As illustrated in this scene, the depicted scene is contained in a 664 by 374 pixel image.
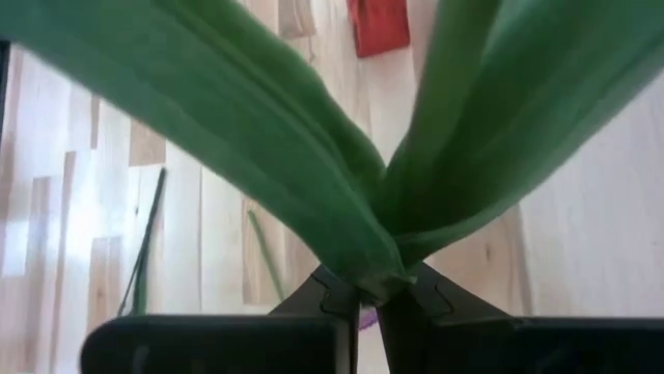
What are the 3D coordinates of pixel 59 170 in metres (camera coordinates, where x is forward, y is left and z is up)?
(0.384, 0.315, 0.021)

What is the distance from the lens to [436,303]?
0.205 feet

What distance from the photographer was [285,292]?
0.309 meters

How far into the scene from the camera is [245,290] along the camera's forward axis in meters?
0.317

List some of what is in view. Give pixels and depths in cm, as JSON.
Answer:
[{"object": "table", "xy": [62, 208], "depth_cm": 37.6}, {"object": "tulip leaves", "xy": [311, 178], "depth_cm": 5.8}]

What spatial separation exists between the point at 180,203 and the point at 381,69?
0.791 ft

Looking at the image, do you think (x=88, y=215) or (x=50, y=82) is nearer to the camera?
(x=88, y=215)

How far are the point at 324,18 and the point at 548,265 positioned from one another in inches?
11.95

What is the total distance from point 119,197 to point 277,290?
204 millimetres

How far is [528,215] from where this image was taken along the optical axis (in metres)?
0.274

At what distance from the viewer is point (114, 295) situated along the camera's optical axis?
34.6 cm

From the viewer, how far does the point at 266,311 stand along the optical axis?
310 millimetres

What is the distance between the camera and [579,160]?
0.891 feet

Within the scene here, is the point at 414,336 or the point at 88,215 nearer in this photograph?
the point at 414,336

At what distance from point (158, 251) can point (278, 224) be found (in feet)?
0.435

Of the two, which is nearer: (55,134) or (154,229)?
(154,229)

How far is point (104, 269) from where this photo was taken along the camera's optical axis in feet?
1.159

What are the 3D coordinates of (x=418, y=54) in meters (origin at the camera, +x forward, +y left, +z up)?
(0.312, -0.080, 0.125)
